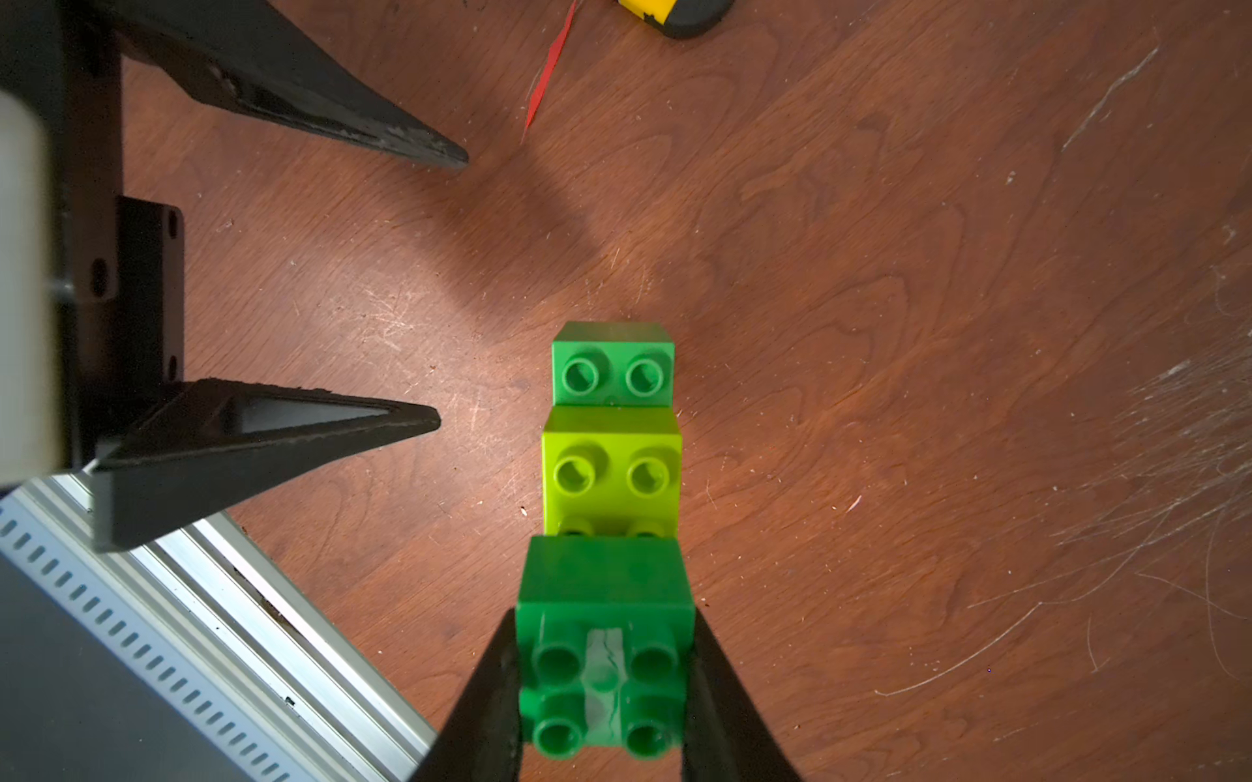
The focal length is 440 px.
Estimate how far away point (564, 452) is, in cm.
9.5
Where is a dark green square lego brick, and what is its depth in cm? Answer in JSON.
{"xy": [610, 360], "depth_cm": 10.5}
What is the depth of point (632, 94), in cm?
21.5
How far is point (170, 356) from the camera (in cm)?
13.2
